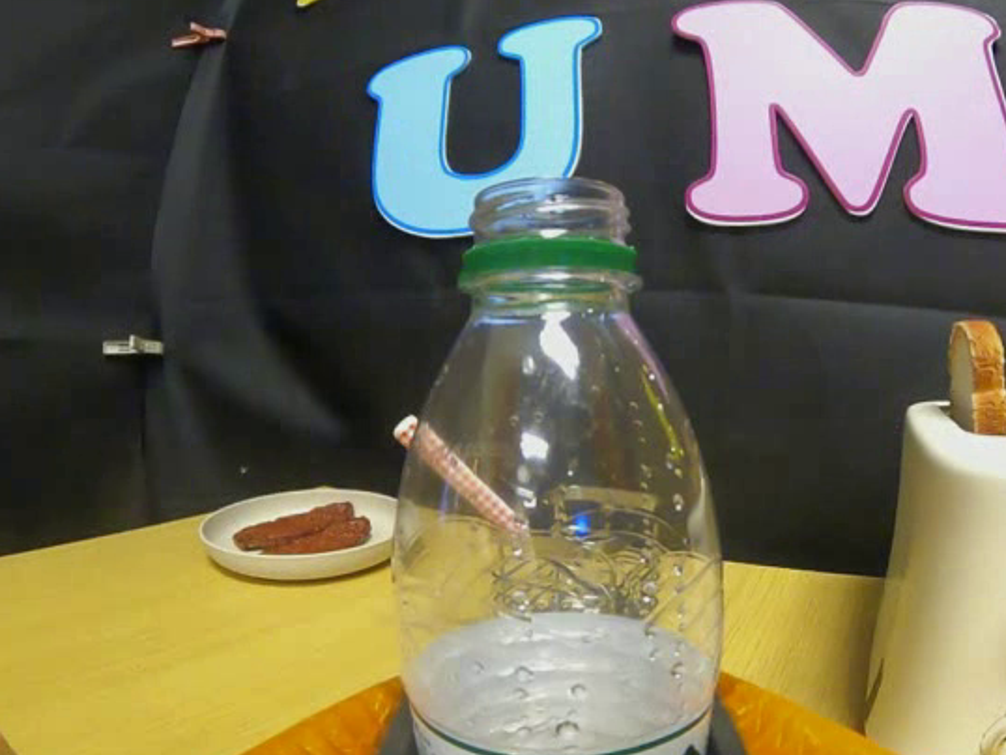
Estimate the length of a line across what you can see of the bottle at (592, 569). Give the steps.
Real size ≈ 5.7 cm
Endpoints: (394, 587), (719, 558)
Size in pixels = √((719 − 394)² + (587 − 558)²) = 326 px
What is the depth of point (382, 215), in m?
0.699
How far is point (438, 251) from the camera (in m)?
0.664
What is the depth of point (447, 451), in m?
0.098
